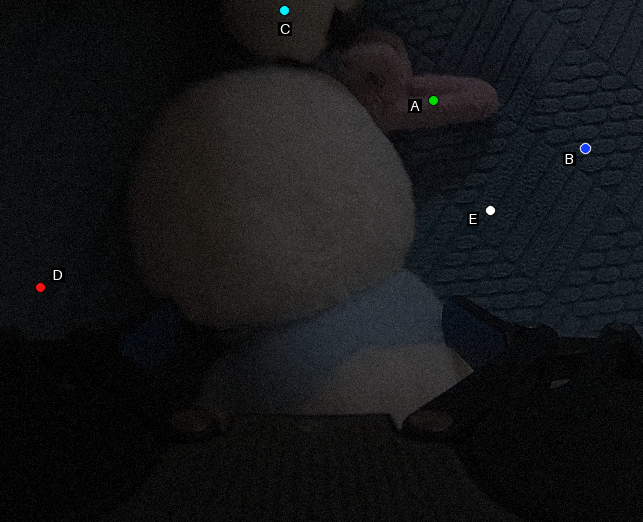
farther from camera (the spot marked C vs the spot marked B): spot marked B
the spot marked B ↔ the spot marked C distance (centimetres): 16.5
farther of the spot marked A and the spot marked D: spot marked A
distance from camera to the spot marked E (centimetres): 20.9
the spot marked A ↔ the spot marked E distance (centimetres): 6.7
